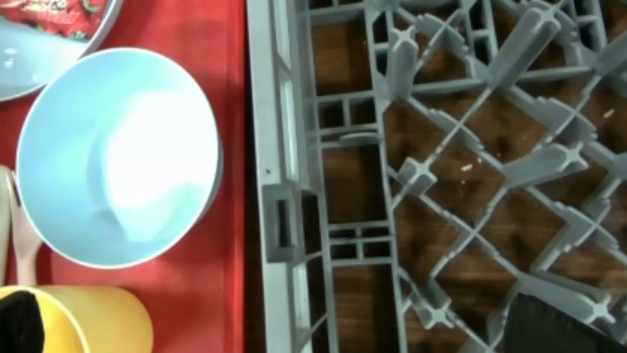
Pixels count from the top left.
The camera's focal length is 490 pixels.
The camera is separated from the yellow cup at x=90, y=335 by 0.216 m.
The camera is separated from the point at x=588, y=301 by 0.177 m.
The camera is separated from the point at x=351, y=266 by 0.276 m.
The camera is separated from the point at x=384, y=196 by 0.262 m.
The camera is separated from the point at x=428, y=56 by 0.267 m.
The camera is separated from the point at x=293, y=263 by 0.188 m.
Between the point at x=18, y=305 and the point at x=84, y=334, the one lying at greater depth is the point at x=84, y=334.
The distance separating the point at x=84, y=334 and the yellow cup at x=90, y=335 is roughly 0.005 m.
